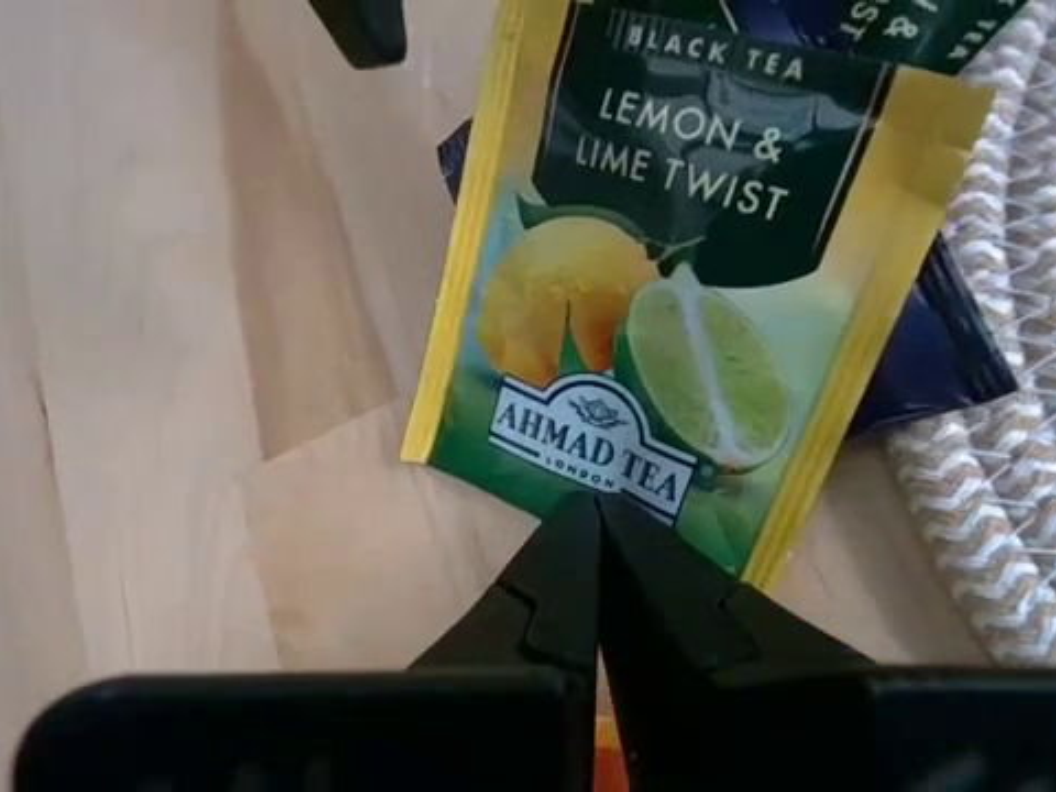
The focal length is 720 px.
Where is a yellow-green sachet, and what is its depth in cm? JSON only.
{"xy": [711, 172], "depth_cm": 9.2}
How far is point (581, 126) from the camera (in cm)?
9.9
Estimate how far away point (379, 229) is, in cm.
14.0
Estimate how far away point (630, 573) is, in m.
0.08
